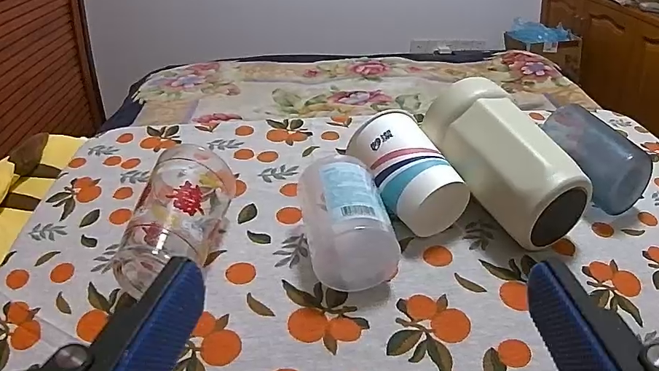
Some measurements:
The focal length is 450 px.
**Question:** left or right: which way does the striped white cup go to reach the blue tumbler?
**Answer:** Right

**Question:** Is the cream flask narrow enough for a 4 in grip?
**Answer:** Yes

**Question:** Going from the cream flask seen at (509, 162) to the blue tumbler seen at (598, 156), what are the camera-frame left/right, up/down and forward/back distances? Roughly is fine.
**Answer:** Right: 4 in, up: 0 in and forward: 2 in

